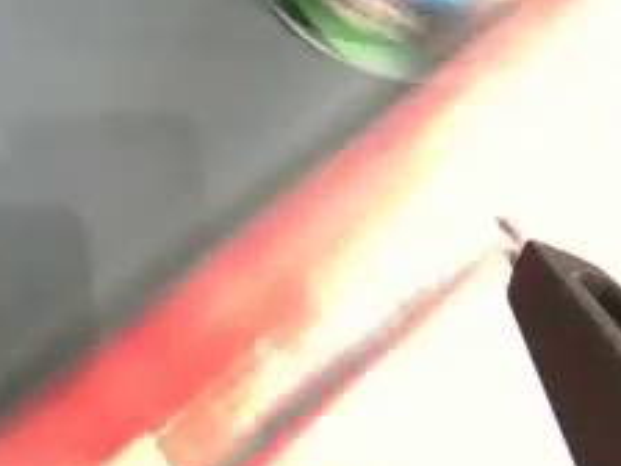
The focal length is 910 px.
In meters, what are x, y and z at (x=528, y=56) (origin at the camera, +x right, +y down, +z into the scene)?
(0.053, -0.044, 0.256)

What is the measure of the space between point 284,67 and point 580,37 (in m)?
0.08

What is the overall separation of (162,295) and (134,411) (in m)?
0.03

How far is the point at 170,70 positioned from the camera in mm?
228

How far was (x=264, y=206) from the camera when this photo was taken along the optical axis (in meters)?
0.22

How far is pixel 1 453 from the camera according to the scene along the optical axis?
0.607 ft

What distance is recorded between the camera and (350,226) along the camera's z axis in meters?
0.23

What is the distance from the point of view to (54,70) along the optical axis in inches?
8.73

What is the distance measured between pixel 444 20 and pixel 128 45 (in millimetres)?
76

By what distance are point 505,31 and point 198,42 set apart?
0.258 feet

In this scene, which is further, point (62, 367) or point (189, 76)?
point (189, 76)

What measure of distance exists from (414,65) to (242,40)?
0.140 feet

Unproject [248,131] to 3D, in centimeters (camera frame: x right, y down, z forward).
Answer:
(-1.6, -2.4, 22.4)

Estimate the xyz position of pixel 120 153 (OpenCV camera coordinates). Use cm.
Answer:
(-4.5, -1.9, 21.5)

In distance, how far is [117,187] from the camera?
8.32 inches

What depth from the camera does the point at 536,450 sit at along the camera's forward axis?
1194mm

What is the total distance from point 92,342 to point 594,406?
11.2cm

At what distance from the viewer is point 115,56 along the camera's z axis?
0.23m

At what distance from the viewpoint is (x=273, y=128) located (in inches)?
8.88
